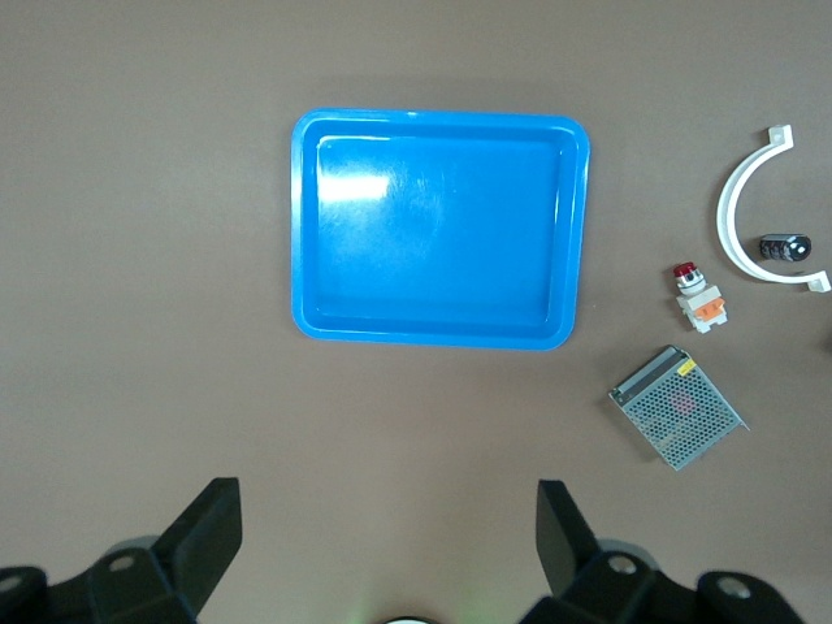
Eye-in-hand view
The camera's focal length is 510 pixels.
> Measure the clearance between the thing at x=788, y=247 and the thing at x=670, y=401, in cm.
14.2 cm
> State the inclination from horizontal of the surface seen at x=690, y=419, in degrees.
8 deg
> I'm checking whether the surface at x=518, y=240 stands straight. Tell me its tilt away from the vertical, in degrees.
90 deg
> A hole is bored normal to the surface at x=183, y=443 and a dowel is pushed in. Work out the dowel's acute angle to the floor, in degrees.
90 deg
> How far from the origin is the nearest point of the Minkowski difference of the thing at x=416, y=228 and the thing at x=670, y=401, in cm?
9.5 cm
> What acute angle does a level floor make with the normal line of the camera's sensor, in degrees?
80 deg
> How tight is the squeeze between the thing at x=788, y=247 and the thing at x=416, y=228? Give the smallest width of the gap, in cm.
21.3 cm
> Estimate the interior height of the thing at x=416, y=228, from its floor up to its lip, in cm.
2.8 cm
